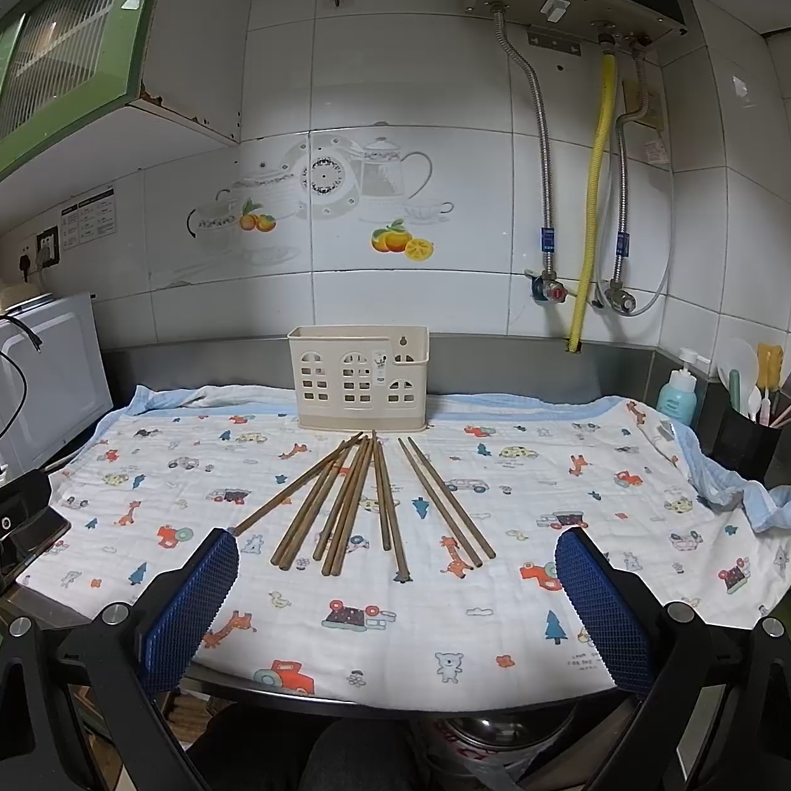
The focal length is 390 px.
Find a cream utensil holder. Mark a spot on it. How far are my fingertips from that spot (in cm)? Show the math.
Where the fingertips would meet: pixel (396, 529), depth: about 12.9 cm
Cream utensil holder: pixel (360, 378), depth: about 53.7 cm
Forward = object depth - fingertip depth = 53.7 - 12.9 = 40.8 cm
Right of the fingertips: about -4.7 cm
Down from the fingertips: about -9.7 cm
Total distance = sqrt(forward^2 + right^2 + down^2) = sqrt(40.8^2 + (-4.7)^2 + (-9.7)^2) = 42.2 cm
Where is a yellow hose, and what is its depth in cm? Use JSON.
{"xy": [590, 206], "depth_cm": 49.2}
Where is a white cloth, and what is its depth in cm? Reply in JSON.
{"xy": [522, 498], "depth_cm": 42.6}
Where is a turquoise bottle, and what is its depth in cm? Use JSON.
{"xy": [676, 397], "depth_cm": 49.7}
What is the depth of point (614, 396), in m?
0.67
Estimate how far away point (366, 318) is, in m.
0.65
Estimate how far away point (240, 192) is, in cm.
54.5
